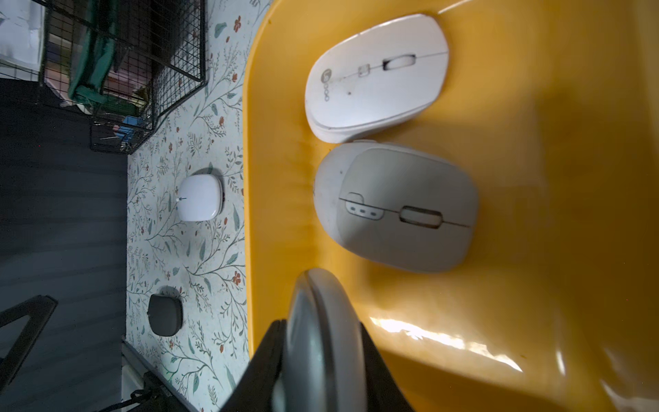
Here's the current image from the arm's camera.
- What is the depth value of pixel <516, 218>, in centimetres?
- 11.4 centimetres
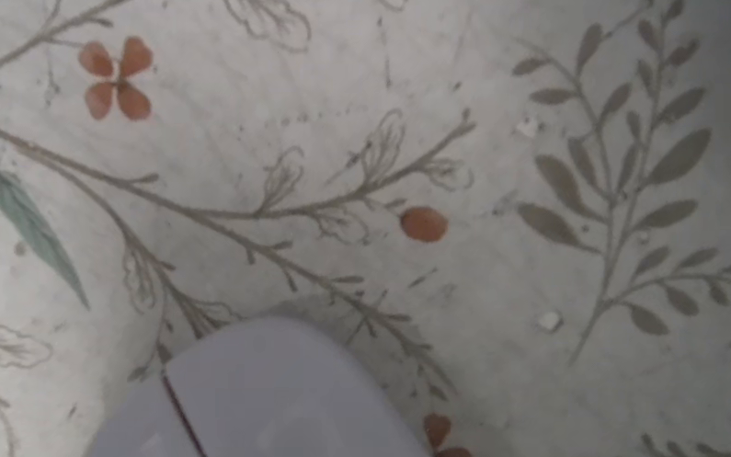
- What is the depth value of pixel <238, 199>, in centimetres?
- 10.8 centimetres
